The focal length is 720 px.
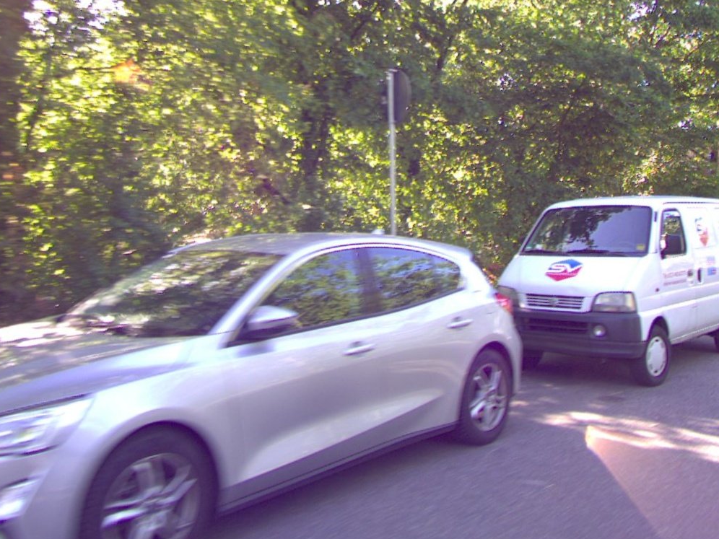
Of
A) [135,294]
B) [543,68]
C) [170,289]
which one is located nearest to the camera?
[170,289]

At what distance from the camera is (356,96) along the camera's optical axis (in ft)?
27.6

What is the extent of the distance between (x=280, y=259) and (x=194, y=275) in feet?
1.68

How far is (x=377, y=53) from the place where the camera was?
9382 mm

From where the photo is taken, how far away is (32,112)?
29.2 ft

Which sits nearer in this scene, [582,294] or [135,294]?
[135,294]

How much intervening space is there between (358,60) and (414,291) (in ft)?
14.8

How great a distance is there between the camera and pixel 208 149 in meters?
10.6

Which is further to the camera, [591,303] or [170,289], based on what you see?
[591,303]

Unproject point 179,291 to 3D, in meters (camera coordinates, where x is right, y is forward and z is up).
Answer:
(-0.98, 3.85, -0.12)

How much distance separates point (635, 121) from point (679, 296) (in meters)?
5.56

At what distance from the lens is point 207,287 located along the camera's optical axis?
164 inches

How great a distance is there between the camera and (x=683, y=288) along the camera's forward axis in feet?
24.1

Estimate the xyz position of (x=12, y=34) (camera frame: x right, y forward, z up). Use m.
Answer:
(-2.49, 4.87, 1.62)

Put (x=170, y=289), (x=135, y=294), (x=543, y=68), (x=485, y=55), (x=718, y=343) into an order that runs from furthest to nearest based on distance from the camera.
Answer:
(x=485, y=55)
(x=543, y=68)
(x=718, y=343)
(x=135, y=294)
(x=170, y=289)

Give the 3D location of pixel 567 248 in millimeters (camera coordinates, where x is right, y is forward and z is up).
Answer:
(2387, 8503, 244)

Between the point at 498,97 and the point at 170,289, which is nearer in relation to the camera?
the point at 170,289

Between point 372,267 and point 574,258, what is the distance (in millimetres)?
3358

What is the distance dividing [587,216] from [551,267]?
6.57 feet

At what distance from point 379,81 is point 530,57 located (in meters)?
3.36

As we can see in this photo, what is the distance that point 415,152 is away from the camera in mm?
14314

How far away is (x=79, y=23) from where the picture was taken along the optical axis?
17.9 ft

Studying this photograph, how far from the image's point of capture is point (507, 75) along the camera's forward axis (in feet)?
41.9
